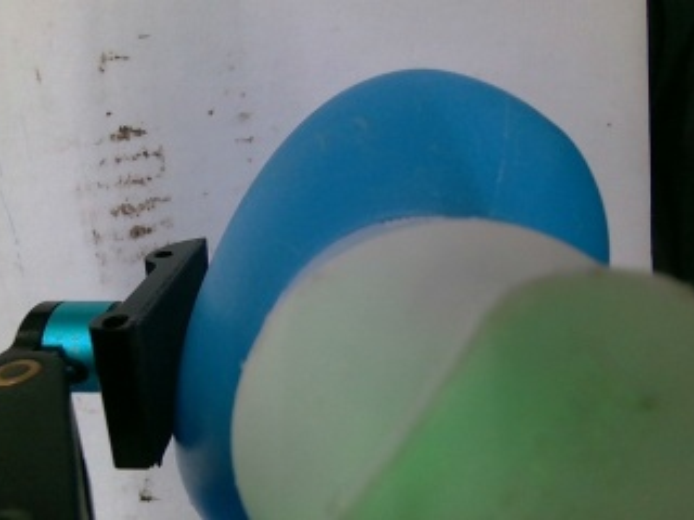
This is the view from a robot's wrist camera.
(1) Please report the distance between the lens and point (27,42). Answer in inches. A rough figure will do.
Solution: 8 inches
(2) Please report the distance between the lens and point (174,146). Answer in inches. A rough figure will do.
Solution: 8 inches
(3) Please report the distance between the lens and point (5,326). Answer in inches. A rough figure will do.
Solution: 9 inches
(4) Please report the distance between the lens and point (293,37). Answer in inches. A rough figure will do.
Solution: 8 inches
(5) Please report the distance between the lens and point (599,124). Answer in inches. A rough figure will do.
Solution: 9 inches
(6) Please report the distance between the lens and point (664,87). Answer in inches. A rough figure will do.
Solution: 13 inches
